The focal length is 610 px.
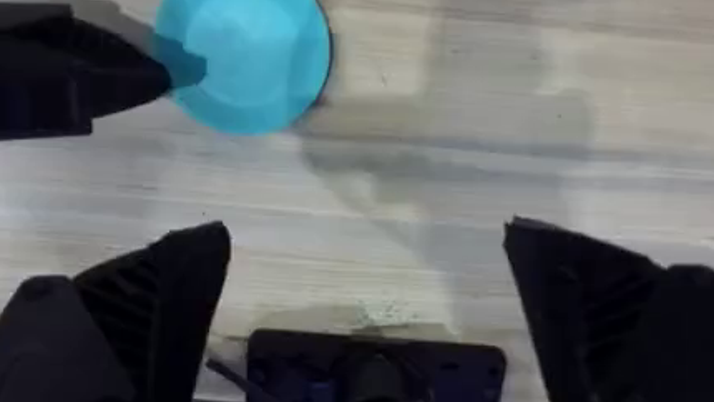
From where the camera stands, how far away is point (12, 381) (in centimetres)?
11.7

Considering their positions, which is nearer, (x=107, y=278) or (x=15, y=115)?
(x=107, y=278)

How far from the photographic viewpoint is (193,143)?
1.389ft

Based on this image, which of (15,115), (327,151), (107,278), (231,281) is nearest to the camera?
(107,278)

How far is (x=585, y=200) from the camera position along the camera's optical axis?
1.433 ft

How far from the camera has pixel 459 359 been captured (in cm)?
47.1

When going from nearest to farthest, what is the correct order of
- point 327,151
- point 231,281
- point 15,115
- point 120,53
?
1. point 15,115
2. point 120,53
3. point 327,151
4. point 231,281

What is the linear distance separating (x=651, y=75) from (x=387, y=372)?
0.28 metres

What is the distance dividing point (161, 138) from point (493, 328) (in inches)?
11.17

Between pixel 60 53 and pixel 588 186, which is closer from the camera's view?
pixel 60 53

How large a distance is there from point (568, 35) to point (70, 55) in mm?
301

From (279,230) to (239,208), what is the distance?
0.03 metres

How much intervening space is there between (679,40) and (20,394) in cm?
42.4

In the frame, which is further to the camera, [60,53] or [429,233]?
[429,233]

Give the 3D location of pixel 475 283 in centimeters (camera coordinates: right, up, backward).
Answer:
(8.9, -6.2, -45.8)

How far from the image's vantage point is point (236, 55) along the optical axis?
0.40m

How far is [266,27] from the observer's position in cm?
39.3

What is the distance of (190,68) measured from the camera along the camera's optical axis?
402mm

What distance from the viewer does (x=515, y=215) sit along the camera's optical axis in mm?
440

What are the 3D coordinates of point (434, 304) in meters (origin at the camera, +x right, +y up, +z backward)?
(0.059, -0.079, -0.464)

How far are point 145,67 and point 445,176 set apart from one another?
212 mm

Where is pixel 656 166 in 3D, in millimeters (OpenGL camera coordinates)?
(213, 24, -429)

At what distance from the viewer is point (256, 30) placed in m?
0.39
